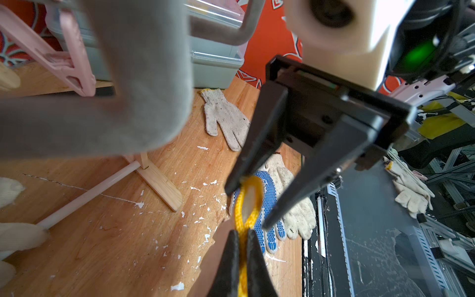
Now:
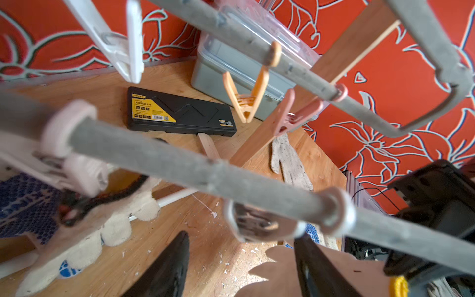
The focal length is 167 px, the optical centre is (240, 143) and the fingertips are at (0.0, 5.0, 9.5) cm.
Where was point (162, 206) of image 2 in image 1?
[56, 222]
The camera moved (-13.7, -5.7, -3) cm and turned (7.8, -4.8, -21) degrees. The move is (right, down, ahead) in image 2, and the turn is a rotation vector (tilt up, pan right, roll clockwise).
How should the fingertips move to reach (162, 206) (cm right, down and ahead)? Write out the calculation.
Match in image 1: (56, 222)
Lens distortion: small
Without the rotation = (56, 222) rotated by (-7.8, 4.8, 21) degrees = (59, 175)
Disparity in x = 59 - 162 = -103 px
Pixels from centre = 59 - 240 = -181 px
Depth = (focal length * move right - pixels from centre * move ahead) / disparity = (167 * (-13.7) - (-181) * (-3)) / (-103) = (-2287.9 - 543) / (-103) = -2830.9 / (-103) = 27.5 cm
Right of the camera ~ -12.8 cm
Down from the camera ~ 9.7 cm
From the fingertips = (right, down, depth) - fingertips = (-12.8, 9.7, 27.5) - (0.0, 5.0, 9.5) = (-12.8, 4.7, 18.0) cm
Between the fingers? no
